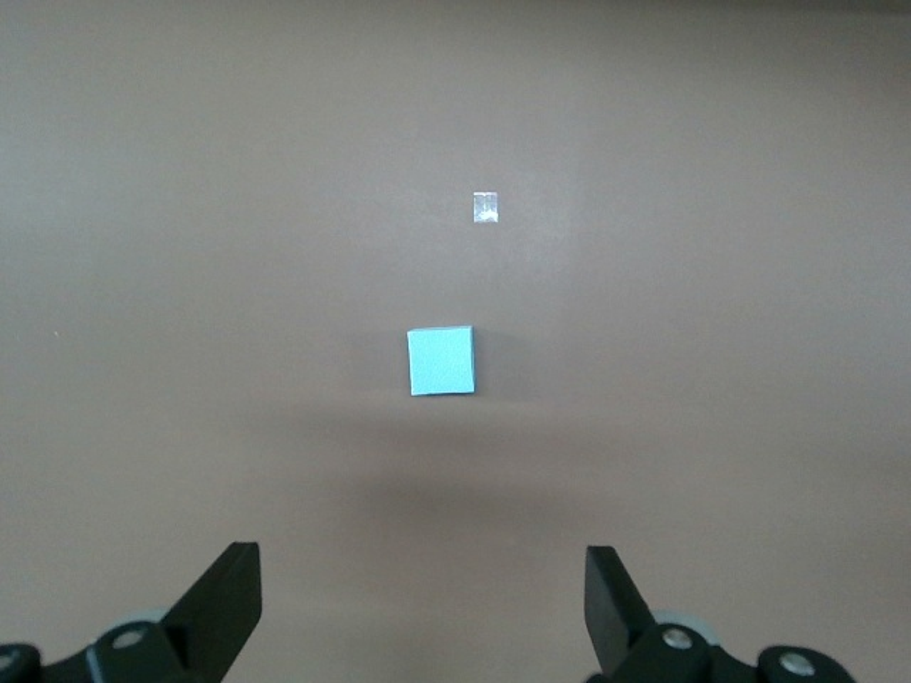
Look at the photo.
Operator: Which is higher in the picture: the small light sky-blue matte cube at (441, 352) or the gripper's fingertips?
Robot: In the picture, the small light sky-blue matte cube at (441, 352) appears higher than the gripper's fingertips.
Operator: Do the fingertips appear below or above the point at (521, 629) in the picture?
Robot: In the picture, the fingertips are above the point at (521, 629).
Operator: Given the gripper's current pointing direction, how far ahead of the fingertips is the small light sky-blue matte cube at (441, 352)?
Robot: I'd say 357 mm.
